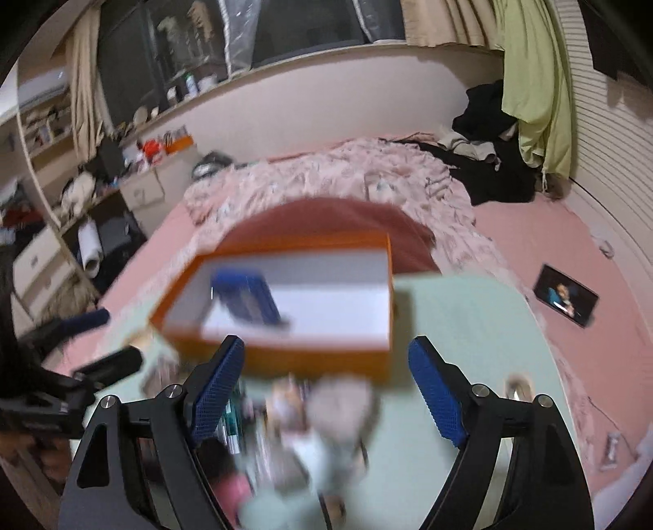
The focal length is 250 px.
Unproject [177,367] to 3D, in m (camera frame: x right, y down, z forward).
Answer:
(-0.152, 0.099, 0.217)

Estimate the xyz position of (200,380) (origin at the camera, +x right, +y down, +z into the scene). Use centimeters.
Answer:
(-4.2, 3.6, 7.2)

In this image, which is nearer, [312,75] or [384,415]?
[384,415]

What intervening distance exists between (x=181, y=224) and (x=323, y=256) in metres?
0.939

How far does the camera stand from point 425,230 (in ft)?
1.386

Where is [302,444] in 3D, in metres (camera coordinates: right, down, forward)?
(-0.017, 0.136, 0.164)

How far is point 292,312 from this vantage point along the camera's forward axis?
271mm

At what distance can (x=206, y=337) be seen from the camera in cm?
19.4

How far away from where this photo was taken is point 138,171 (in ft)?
3.351

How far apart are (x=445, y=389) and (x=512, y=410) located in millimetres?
25

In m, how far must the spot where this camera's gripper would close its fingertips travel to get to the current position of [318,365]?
0.057

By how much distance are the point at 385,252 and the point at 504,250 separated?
42.9 cm

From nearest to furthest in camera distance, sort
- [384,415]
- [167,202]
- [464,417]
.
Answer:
[464,417] → [384,415] → [167,202]

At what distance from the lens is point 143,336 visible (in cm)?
30.0

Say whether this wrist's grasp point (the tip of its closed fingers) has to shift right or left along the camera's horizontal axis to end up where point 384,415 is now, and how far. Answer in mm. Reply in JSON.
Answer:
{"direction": "right", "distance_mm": 47}

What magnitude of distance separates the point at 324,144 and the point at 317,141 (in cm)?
4.0

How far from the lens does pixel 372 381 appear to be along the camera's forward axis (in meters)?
0.184

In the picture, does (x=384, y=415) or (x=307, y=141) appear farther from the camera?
(x=307, y=141)

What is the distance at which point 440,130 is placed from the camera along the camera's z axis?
1019 millimetres

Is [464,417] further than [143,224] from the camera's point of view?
No

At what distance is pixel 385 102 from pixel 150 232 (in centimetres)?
152.3

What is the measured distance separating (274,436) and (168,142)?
64.18 inches

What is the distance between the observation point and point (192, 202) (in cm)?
98.8

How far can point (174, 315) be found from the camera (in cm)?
24.9

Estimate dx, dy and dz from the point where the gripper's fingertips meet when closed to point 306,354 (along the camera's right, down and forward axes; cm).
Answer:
(-1.3, 2.0, 3.8)

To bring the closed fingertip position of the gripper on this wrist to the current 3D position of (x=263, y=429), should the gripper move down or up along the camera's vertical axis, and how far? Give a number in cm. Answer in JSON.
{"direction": "down", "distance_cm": 8.4}

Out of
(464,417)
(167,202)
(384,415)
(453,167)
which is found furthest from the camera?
(167,202)
